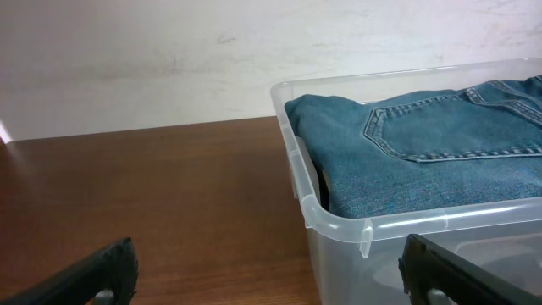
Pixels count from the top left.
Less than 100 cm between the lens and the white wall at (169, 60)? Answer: yes
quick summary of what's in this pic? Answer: A clear plastic bin with folded blue denim in it sits on a dark brown wooden surface against a pale wall, with two dark gripper fingers at the bottom edge.
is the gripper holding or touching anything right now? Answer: No, the fingers are open with nothing between them.
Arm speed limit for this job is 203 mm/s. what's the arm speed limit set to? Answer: 203 mm/s
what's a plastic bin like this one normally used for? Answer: It's used for storing or carrying things such as clothes.
